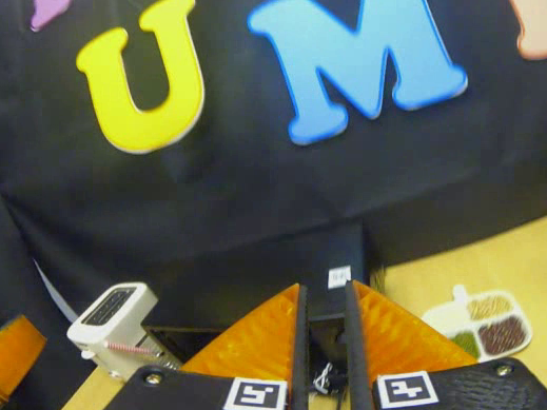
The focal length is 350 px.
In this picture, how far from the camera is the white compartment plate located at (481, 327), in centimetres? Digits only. 42.2
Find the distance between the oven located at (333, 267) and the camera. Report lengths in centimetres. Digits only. 47.2
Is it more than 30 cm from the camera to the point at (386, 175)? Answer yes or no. Yes.
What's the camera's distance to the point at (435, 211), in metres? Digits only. 0.597
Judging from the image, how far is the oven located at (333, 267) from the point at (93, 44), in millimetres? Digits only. 697
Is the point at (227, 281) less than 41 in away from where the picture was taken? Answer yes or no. Yes.
